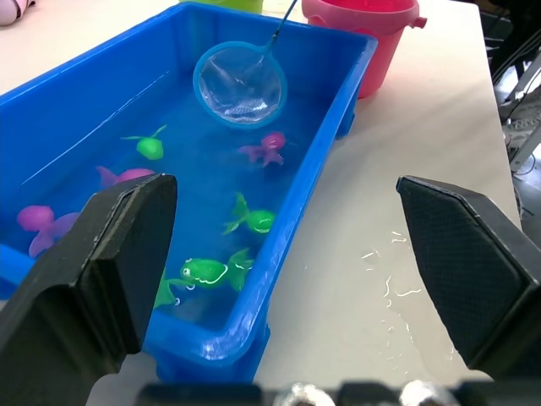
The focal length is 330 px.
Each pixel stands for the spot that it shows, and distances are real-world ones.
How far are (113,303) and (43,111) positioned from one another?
0.196m

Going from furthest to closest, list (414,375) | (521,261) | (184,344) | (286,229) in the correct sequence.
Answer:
(414,375), (286,229), (184,344), (521,261)

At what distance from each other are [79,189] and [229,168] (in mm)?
103

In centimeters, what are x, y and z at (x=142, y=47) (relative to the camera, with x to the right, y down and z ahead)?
(-10.3, -12.4, 26.4)

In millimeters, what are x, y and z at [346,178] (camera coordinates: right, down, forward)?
(59, -19, 260)

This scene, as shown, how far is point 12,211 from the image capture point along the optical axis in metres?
0.200

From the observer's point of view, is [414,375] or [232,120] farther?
[232,120]

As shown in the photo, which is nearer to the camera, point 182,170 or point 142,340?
point 142,340

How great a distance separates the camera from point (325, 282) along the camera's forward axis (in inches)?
7.69

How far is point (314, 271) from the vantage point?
0.199 m

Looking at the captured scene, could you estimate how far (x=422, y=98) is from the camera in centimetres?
36.6

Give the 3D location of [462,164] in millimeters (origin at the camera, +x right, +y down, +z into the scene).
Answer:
(171, -33, 291)

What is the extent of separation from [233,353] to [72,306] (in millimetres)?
51

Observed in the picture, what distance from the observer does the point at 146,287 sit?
0.073m

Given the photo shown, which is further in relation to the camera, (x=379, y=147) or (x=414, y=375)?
(x=379, y=147)

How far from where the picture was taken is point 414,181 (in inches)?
3.62

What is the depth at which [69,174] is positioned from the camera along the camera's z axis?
22.9 centimetres

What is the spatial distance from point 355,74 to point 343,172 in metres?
0.076

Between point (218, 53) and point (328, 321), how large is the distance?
0.682 feet

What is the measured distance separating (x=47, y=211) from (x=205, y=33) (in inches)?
8.48

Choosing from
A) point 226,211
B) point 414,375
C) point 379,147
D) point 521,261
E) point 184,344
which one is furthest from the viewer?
point 379,147

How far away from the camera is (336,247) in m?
0.212

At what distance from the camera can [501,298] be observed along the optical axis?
5.9 centimetres
